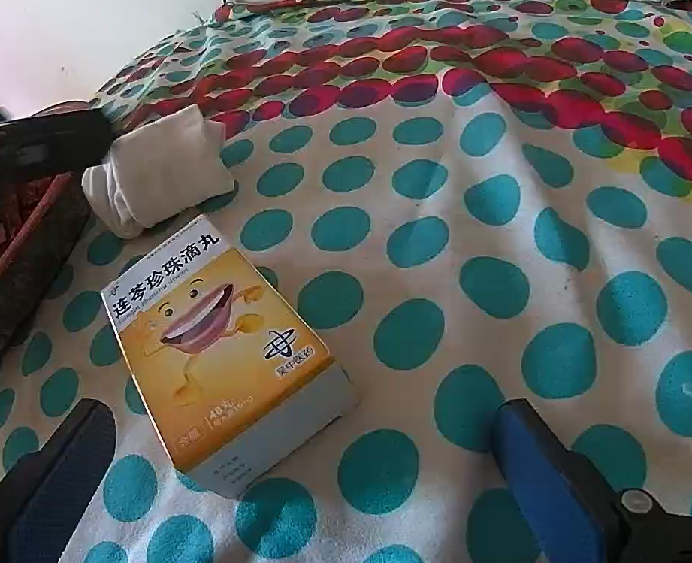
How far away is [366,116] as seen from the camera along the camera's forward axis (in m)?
0.23

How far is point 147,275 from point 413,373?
95 mm

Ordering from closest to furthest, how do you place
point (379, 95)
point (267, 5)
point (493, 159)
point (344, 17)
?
point (493, 159)
point (379, 95)
point (344, 17)
point (267, 5)

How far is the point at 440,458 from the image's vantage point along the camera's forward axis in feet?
0.38

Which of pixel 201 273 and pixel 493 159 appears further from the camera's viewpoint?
pixel 493 159

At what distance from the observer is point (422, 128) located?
21.0 centimetres

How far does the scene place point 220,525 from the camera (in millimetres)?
118

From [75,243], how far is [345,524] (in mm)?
214

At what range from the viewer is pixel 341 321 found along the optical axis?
15.5 centimetres

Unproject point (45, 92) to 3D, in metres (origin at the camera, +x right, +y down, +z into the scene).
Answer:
(-0.598, -0.384, 0.730)

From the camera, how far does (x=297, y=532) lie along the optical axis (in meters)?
0.11

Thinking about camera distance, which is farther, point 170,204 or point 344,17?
point 344,17

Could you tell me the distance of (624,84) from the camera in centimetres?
19.1

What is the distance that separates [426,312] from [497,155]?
77mm

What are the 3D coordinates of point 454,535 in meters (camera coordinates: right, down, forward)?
(0.028, 0.063, 0.101)

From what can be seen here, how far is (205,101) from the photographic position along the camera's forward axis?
0.29 metres

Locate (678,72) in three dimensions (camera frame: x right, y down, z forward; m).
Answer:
(0.187, -0.112, 0.187)

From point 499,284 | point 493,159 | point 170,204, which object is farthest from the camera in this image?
point 170,204

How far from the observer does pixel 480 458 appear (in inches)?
4.39

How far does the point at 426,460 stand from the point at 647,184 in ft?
0.44

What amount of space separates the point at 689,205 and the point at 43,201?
11.68 inches

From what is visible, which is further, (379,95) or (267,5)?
(267,5)

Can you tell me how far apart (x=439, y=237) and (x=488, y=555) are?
10.7 cm
